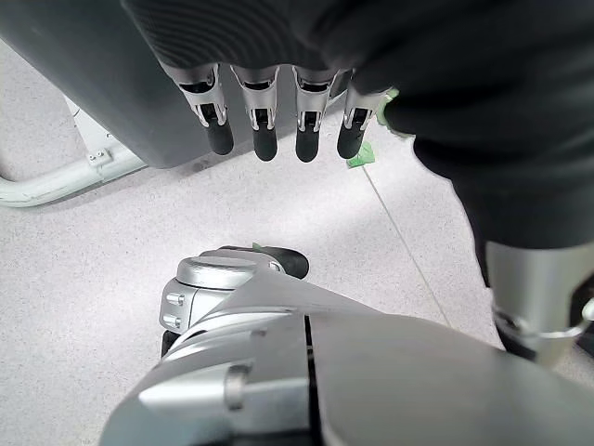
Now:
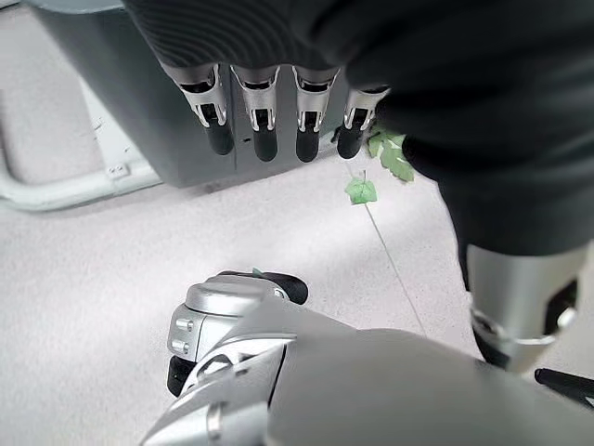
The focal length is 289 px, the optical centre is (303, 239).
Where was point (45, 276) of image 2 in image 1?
[48, 270]
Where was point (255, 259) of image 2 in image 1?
[252, 234]
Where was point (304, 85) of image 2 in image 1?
on the gripper
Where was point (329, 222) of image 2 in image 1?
[324, 189]
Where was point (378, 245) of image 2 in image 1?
[378, 208]
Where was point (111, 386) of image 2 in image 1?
[126, 368]
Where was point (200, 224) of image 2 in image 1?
[193, 204]
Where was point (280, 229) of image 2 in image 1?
[275, 202]
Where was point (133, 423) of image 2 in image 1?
hidden
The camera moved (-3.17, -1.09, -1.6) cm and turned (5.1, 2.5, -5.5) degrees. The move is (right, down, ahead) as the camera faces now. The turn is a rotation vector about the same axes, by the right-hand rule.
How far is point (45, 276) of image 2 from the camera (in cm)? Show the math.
Same point in image 1: (48, 270)
Lens distortion: small
Without the rotation = (48, 270) rotated by (-5.1, -2.5, 5.5) degrees = (19, 271)
Disparity in x = 19 - 45 = -26 px
Pixels from centre = 19 - 303 = -284 px
Depth = (focal length * move right - pixels from centre * move ahead) / disparity = (289 * (-3.17) - (-284) * (-1.6)) / (-26) = (-916.13 - 454.4) / (-26) = -1370.53 / (-26) = 52.7 cm
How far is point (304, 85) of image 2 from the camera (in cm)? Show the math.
Same point in image 1: it moves with the camera, so can't triangulate
Estimated depth ~ 13.8 cm
